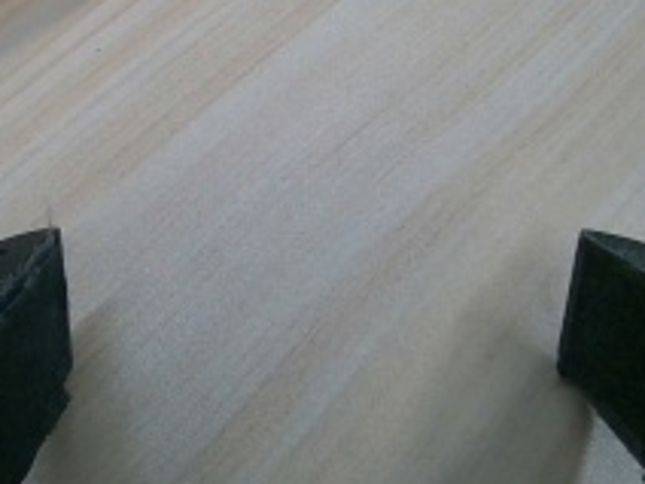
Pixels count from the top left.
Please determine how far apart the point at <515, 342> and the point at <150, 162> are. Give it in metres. approx 0.071 metres
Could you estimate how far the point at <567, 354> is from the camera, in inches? Close to 4.2 inches.
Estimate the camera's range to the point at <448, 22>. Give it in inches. I'd estimate 5.6 inches.
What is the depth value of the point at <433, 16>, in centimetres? About 14.3 centimetres from the camera.
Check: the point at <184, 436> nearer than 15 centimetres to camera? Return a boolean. True
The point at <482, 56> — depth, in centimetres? Roughly 13.9 centimetres.
